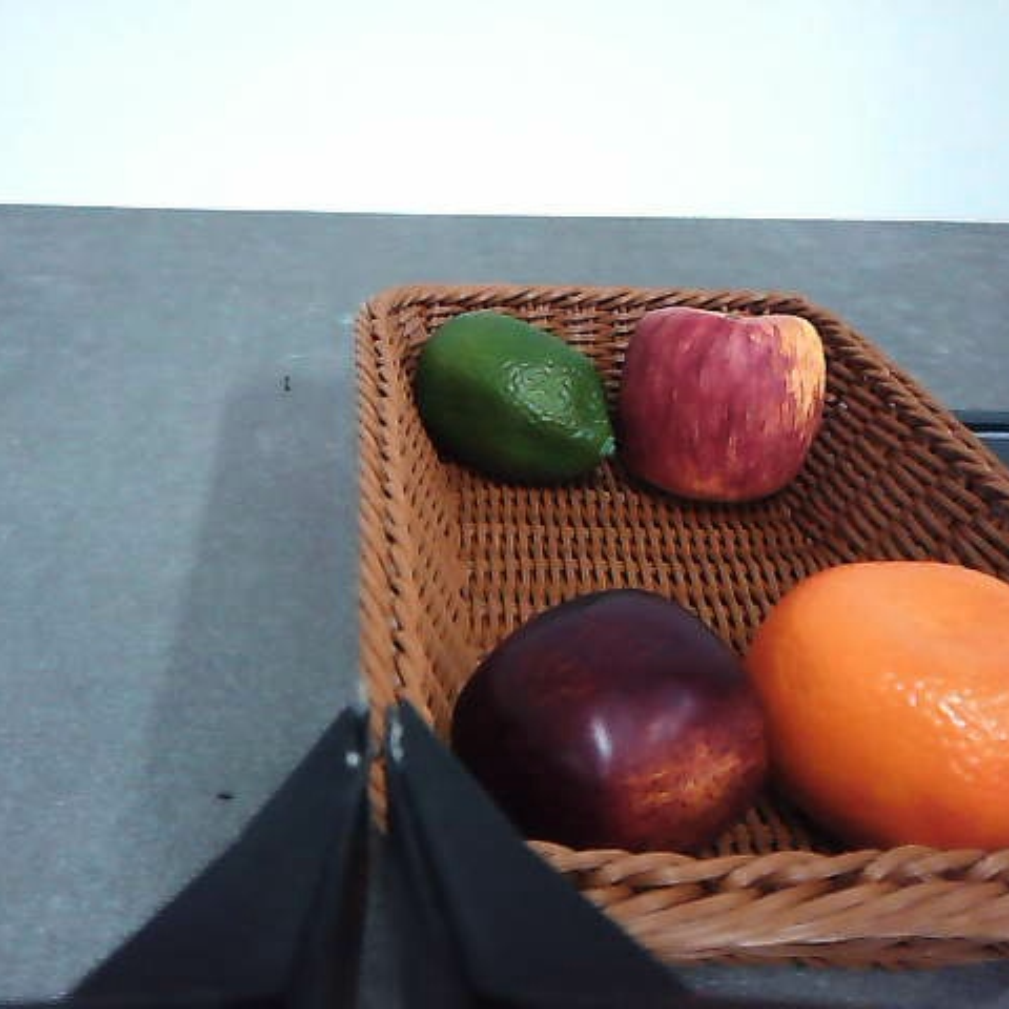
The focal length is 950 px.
Which way should the gripper drift, left or right, to bump into the red apple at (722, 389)?
1: left
2: right
2

If a depth map placed the orange at (890, 667) at the distance where the red apple really is, would the mapped distance for the orange at (890, 667) be too low or too high?
1: too high
2: too low
1

If a person described the orange at (890, 667) as being to the left of the green avocado here, did they get it right?
1: no
2: yes
1

Would a robot be mistaken if it reported that the green avocado appears left of the orange at (890, 667) in the camera image?
1: yes
2: no
2

Would the horizontal pixel coordinate of the centre be smaller than that of the red apple?
1: yes
2: no
1

Would the dark purple fruit at (608, 726) need a longer hook than the green avocado to pull it in to the camera?
1: yes
2: no
2

